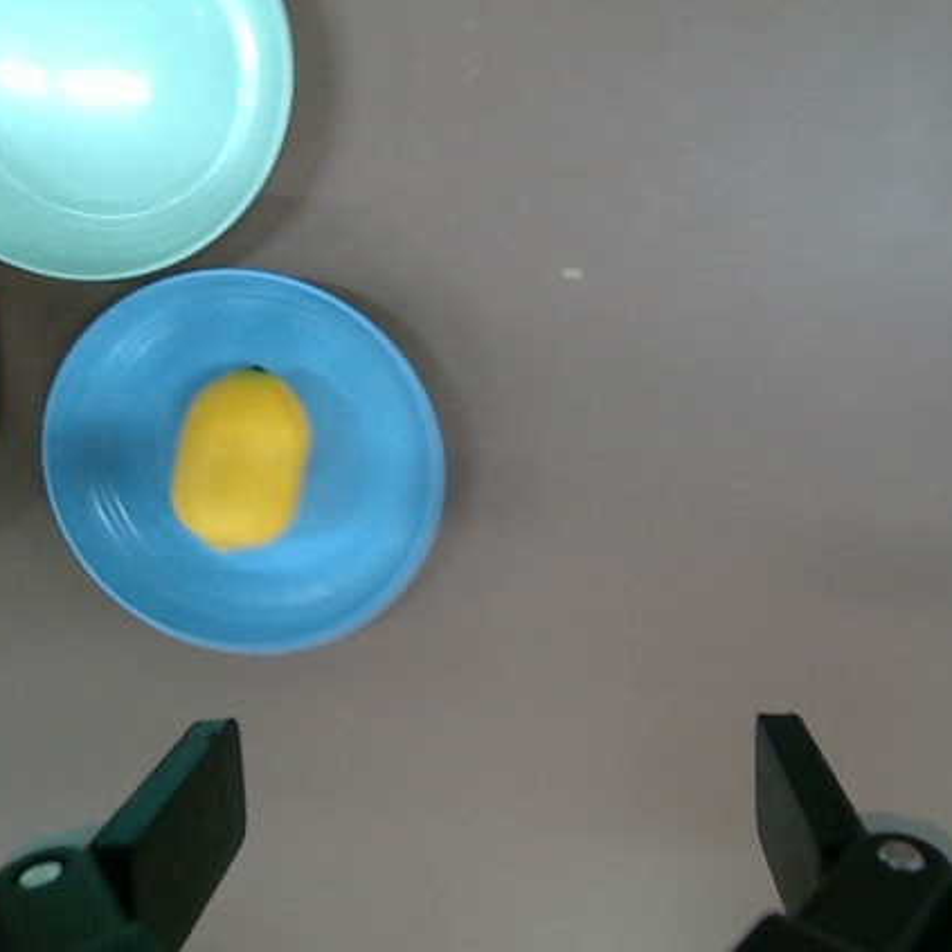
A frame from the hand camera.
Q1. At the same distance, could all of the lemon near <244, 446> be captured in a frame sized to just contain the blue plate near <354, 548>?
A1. yes

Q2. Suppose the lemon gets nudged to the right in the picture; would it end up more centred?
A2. yes

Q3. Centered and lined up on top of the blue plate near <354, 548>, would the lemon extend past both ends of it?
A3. no

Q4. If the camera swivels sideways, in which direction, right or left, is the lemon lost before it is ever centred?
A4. right

